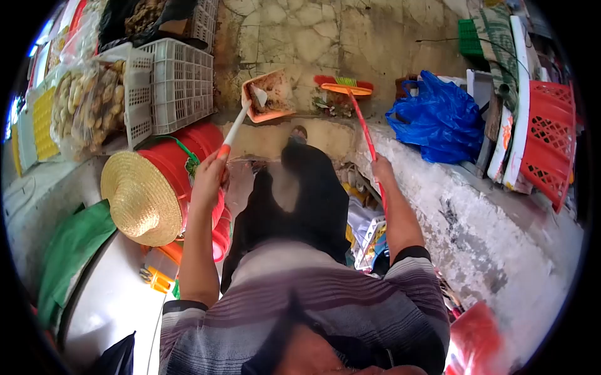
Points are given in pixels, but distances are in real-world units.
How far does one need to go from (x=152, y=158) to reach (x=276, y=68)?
2.803 ft

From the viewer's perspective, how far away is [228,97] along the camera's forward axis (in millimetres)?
1031

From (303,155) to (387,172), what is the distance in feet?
0.995

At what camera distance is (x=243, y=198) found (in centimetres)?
140.4

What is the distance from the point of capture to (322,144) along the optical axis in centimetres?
110.8

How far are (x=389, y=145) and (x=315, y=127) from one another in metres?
0.455

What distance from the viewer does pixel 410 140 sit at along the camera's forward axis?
0.543m

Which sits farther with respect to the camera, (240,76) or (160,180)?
(240,76)

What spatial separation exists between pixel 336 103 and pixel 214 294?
1160mm

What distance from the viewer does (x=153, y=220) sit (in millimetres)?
471

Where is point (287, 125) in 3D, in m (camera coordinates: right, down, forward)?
(-0.050, -0.310, 1.047)

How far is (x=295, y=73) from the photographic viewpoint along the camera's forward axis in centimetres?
102.3

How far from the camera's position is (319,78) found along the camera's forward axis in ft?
3.433

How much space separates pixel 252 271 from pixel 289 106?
0.870 meters

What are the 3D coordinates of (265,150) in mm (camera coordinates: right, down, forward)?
(-176, -174, 1102)

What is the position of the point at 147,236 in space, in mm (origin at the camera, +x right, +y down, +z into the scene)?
(-544, 204, 523)

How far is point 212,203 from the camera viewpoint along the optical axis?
0.370 m

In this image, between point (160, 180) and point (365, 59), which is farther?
point (365, 59)

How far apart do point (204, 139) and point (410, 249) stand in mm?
841

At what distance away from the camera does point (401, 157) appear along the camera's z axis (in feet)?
2.238
